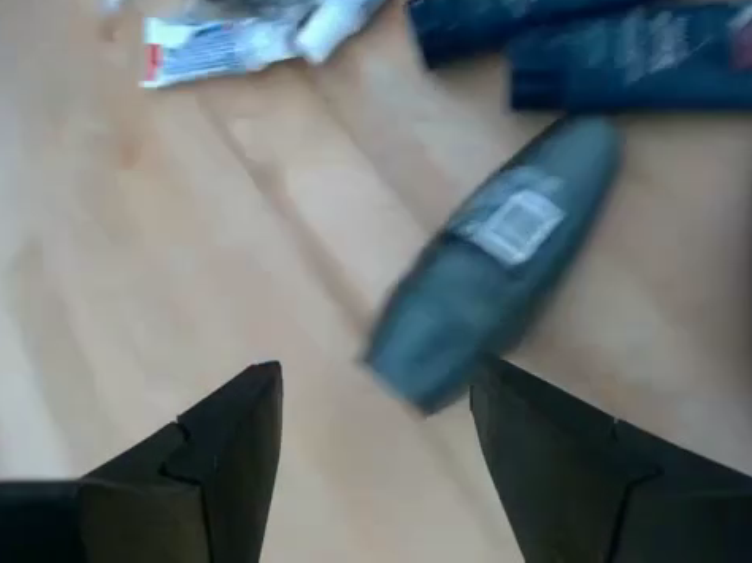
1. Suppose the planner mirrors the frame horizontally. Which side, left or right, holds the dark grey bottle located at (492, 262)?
left
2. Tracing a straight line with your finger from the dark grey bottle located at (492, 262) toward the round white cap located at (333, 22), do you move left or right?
left
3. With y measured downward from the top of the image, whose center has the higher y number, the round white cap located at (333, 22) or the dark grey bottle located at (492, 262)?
the dark grey bottle
